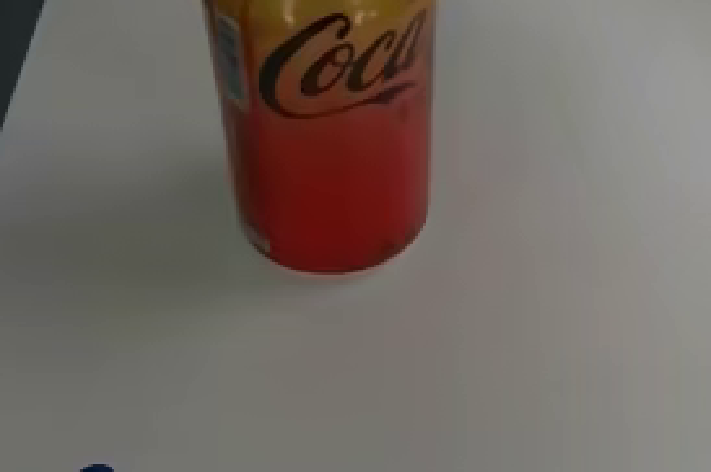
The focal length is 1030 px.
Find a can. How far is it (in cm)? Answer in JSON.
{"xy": [320, 6], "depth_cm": 26.0}
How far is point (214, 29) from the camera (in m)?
0.277
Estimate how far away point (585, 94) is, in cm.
41.7
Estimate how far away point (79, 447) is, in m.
0.287
